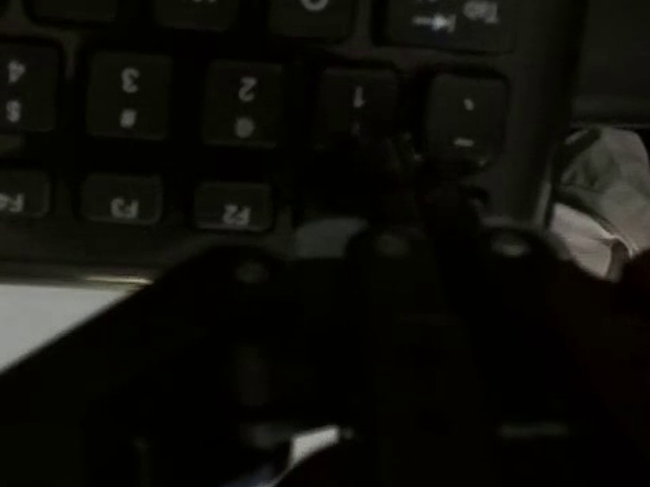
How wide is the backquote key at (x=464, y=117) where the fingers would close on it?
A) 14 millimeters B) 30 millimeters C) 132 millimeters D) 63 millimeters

A) 14 millimeters

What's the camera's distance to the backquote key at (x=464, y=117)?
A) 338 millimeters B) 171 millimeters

B) 171 millimeters

